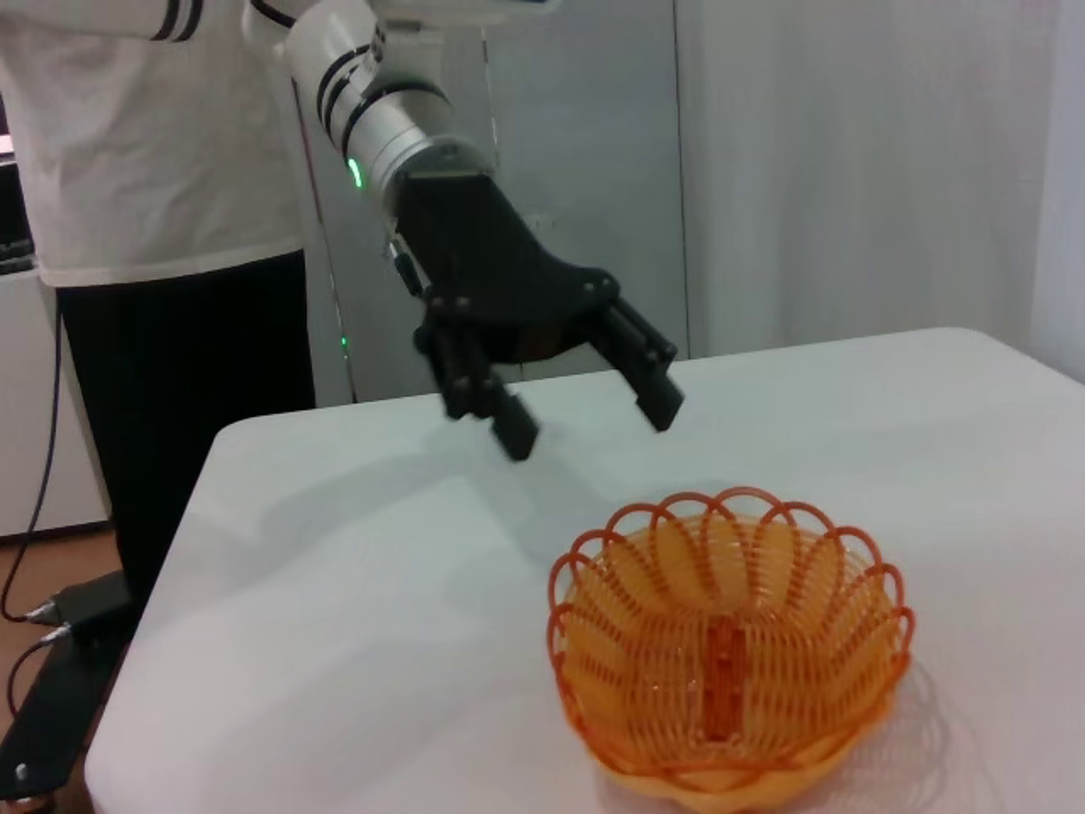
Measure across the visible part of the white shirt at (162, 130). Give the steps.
True span ≈ 25.9 cm
Endpoints: (17, 160), (275, 108)
Apparent span = √((275 − 17)² + (160 − 108)²) = 263 px
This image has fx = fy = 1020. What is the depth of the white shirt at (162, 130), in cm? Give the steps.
Distance from the camera = focal length × true span / apparent span = 1020 × 25.9 / 263 = 100.4 cm
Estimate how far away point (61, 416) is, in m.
1.95
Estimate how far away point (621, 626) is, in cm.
44.3
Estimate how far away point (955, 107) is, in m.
1.08
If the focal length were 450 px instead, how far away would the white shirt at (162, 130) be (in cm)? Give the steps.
Distance from the camera = focal length × true span / apparent span = 450 × 25.9 / 263 = 44.3 cm
